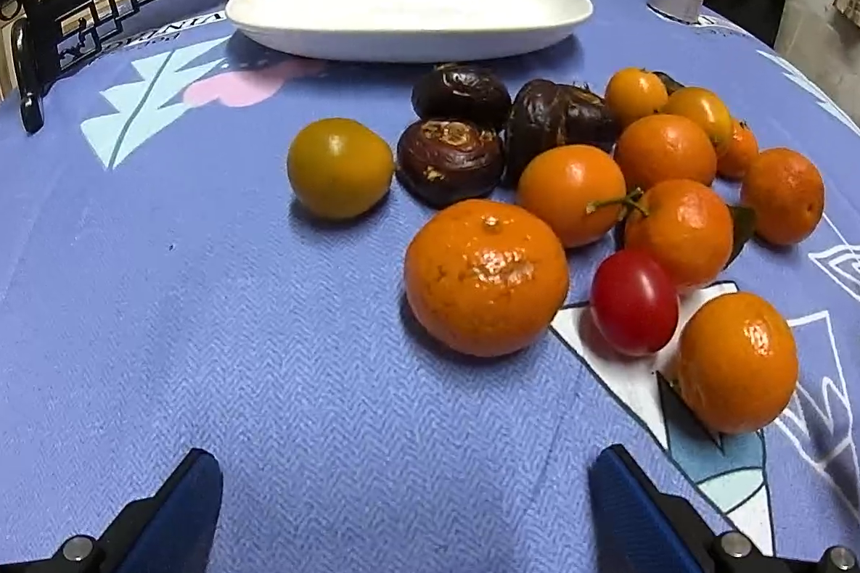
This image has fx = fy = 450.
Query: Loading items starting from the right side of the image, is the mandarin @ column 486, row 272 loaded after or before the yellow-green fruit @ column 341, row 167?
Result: before
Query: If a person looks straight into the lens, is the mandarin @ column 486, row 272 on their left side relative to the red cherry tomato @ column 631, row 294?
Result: no
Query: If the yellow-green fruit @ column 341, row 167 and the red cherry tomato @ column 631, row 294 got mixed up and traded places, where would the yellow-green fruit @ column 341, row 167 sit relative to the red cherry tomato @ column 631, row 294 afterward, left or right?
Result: right
